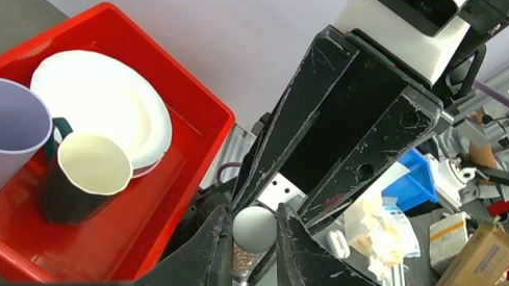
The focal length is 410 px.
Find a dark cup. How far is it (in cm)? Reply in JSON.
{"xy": [87, 171], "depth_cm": 47.3}
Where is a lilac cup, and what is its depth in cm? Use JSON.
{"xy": [0, 122], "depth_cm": 43.4}
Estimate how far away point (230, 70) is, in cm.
75.1
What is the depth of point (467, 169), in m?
1.328
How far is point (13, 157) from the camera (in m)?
0.383
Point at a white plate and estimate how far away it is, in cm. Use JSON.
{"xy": [91, 88], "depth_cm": 61.0}
